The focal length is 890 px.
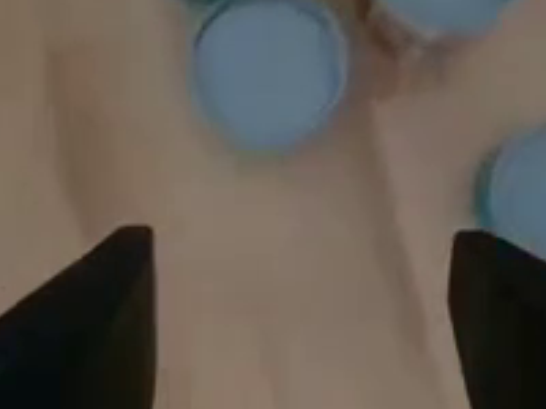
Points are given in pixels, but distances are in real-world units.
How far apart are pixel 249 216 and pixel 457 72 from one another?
11.4 cm

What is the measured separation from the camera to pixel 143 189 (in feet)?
1.302

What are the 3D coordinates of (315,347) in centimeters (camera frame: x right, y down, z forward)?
(1.8, 6.1, 39.3)

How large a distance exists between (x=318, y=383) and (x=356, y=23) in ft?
0.530

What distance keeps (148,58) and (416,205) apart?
138 mm

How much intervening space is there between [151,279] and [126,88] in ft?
1.032

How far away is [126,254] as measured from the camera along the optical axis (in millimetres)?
96

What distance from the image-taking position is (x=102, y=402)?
0.077m

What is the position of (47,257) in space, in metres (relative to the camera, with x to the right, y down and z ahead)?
(-0.101, 0.023, 0.395)

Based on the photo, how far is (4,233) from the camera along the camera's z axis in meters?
0.395

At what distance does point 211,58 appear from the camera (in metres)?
0.347

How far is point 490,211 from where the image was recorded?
0.371m

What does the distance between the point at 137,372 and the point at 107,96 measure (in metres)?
0.320

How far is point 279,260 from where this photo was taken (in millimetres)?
395

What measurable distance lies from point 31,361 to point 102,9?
352mm

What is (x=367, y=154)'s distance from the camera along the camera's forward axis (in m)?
0.398

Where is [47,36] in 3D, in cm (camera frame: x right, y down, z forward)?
(-10.5, -7.8, 40.1)

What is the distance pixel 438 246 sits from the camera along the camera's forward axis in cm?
39.6
